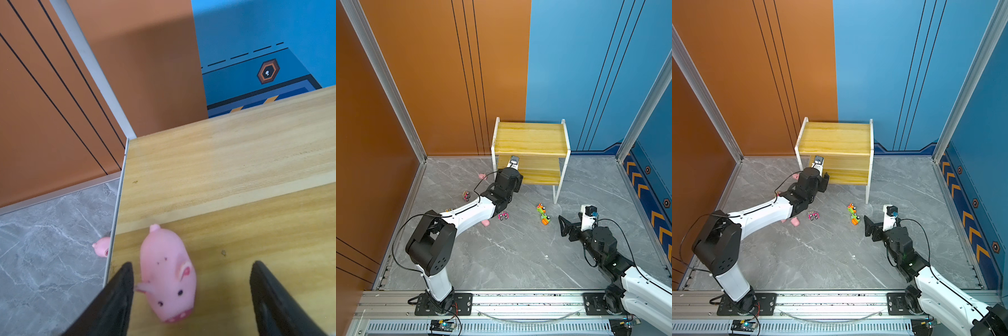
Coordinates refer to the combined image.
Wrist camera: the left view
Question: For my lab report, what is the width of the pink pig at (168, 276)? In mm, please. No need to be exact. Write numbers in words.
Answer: Thirty-two millimetres

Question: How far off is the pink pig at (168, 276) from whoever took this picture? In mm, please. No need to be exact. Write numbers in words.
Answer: One hundred one millimetres

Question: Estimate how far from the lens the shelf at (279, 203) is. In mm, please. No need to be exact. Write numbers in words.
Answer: One hundred forty-three millimetres

